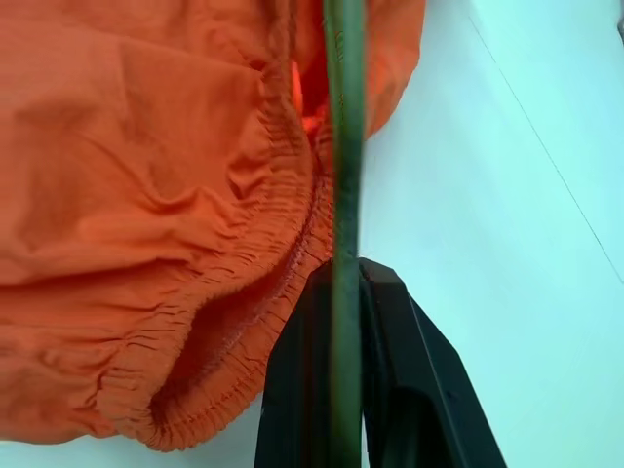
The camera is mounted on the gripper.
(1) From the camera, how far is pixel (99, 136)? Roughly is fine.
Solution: 12 centimetres or so.
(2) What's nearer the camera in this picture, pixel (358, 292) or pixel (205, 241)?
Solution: Pixel (358, 292), by the look of it.
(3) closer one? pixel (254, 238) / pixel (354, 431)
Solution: pixel (354, 431)
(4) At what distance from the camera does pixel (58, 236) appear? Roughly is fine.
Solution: Close to 11 centimetres.
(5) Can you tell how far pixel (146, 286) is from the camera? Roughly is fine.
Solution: Looks like 11 centimetres.
